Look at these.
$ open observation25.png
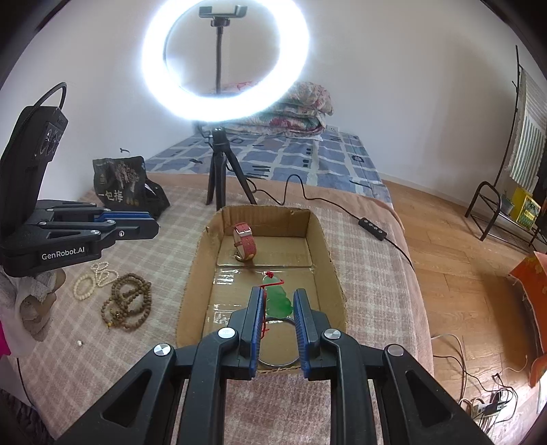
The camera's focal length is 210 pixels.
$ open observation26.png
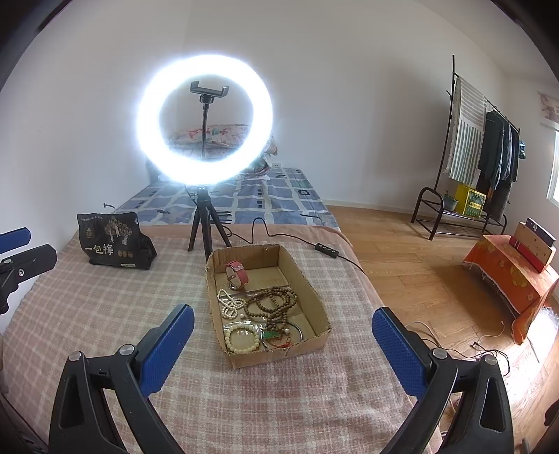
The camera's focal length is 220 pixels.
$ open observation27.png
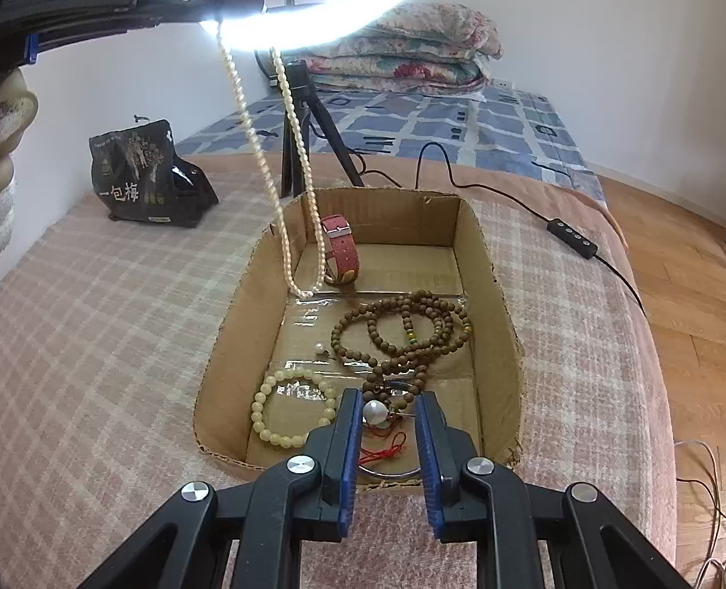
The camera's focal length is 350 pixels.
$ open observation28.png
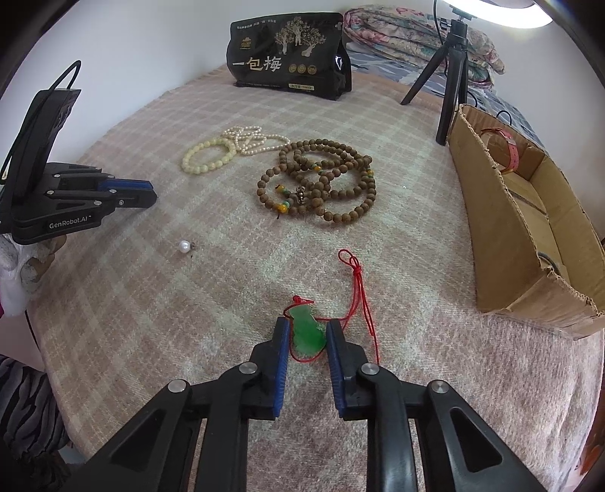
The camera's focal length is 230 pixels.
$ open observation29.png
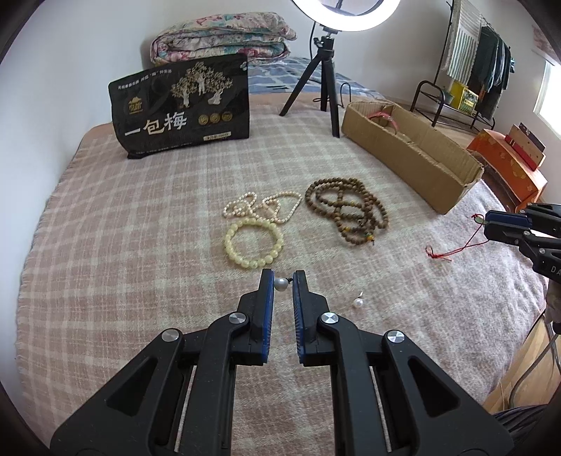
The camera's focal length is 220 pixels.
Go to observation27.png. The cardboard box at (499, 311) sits 8.3 in from the camera.
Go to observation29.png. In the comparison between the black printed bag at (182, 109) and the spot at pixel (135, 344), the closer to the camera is the spot at pixel (135, 344).
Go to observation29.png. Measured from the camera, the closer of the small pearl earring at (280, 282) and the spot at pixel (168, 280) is the small pearl earring at (280, 282).
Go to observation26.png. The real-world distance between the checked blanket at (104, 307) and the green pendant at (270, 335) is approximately 14.4 in.
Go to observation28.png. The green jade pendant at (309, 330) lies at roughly 4.7 in from the camera.
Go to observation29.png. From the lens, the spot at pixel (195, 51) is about 29.4 in away.
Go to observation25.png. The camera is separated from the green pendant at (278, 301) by 4.8 in.
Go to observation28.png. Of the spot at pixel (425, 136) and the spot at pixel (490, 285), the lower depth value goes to the spot at pixel (490, 285).
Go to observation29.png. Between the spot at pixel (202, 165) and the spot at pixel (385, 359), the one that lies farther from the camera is the spot at pixel (202, 165).
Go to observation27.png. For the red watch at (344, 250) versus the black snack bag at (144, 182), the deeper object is the black snack bag.
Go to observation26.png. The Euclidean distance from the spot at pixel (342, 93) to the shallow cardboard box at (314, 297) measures 66.1 in.
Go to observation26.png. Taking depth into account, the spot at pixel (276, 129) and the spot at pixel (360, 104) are 28.7 in apart.
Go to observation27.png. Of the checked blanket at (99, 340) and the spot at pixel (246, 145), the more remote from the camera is the spot at pixel (246, 145).
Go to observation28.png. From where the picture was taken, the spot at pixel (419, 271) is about 5.5 in away.
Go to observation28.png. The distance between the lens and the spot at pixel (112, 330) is 4.7 in.
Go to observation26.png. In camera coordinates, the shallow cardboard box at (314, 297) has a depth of 14.5 in.
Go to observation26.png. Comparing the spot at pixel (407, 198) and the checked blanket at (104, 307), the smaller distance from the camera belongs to the checked blanket at (104, 307).
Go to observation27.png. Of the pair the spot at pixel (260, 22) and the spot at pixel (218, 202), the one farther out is the spot at pixel (218, 202).
